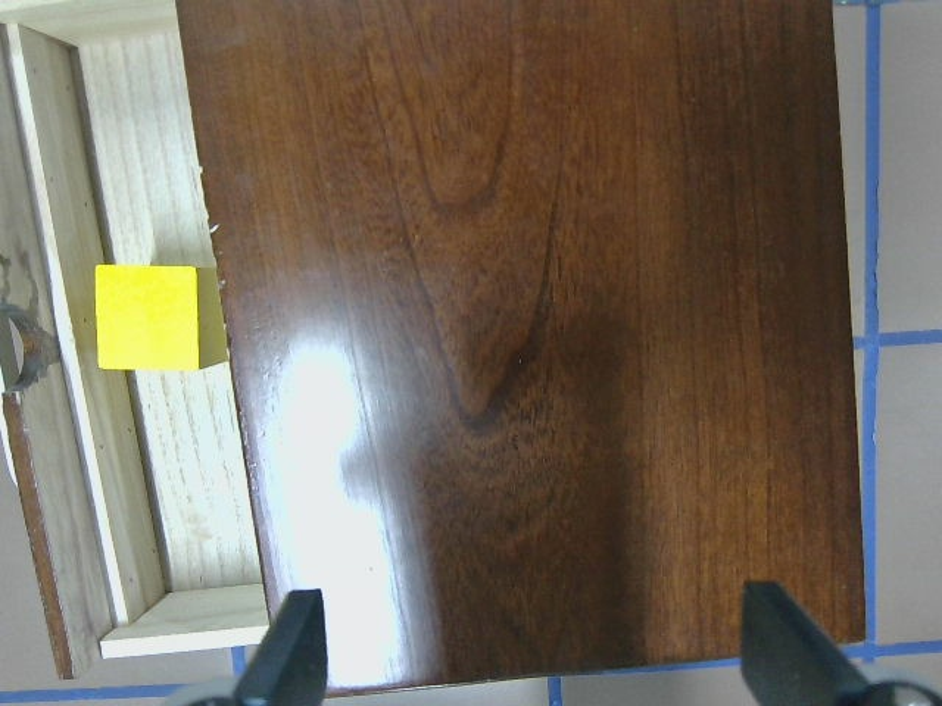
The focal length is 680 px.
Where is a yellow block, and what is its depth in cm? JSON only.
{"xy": [158, 315], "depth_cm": 33.1}
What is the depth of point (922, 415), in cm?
50.1
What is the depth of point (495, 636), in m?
0.292
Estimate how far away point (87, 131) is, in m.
0.357
